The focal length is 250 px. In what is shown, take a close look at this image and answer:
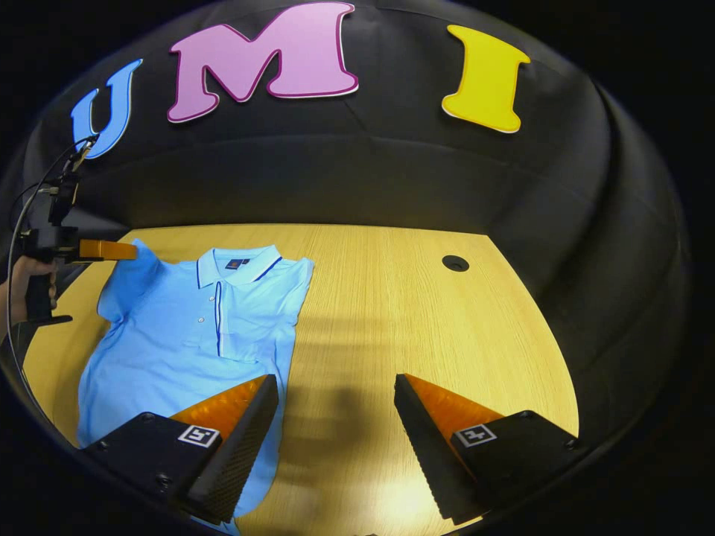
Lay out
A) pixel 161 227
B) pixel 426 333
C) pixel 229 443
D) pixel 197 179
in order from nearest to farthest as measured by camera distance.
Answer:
pixel 229 443 → pixel 426 333 → pixel 197 179 → pixel 161 227

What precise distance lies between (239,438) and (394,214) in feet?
1.65

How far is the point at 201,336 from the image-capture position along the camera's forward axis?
0.26 meters

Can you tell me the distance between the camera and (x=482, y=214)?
0.49 meters

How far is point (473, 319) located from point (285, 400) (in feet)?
0.89

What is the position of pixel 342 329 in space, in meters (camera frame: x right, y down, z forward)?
(-0.018, 0.088, 0.291)

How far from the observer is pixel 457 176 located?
1.356 ft

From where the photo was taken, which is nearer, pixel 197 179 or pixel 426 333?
pixel 426 333

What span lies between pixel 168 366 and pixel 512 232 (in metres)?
0.73

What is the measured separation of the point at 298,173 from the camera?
418 millimetres

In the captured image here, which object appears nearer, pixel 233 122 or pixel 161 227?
pixel 233 122

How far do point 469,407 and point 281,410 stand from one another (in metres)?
0.19

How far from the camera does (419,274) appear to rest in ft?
1.29

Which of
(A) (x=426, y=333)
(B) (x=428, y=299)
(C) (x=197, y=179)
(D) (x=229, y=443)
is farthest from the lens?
(C) (x=197, y=179)

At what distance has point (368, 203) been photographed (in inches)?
18.96

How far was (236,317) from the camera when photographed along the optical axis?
11.52 inches

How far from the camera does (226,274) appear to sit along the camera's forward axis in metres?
0.38

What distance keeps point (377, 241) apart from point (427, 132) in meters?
0.26

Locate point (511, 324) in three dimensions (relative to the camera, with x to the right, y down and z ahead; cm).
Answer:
(23.4, 9.4, 29.7)

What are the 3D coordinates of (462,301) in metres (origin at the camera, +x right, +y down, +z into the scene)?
(0.161, 0.057, 0.339)

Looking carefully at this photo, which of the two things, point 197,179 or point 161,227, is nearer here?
point 197,179

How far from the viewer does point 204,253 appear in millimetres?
435

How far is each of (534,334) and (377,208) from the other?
0.40 m
